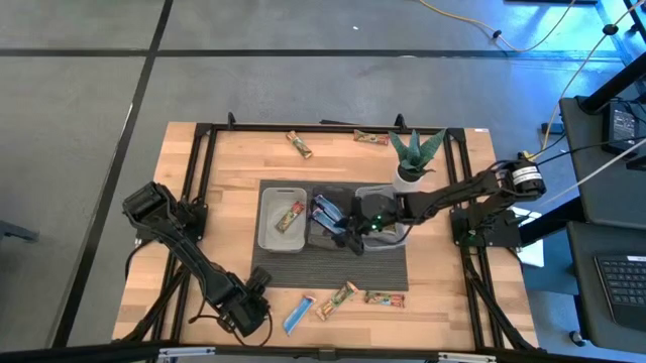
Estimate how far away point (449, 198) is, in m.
0.742
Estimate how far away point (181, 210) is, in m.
0.894
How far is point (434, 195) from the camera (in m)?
0.773
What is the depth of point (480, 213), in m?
0.890
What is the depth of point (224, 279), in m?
0.717
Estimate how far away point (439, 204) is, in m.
0.758
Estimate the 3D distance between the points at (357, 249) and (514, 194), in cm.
38.0
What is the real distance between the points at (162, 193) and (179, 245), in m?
0.117
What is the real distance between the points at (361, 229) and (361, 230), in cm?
0.4
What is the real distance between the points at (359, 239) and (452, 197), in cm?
25.6
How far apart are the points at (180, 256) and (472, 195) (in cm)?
64.1
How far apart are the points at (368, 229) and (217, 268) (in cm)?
39.6
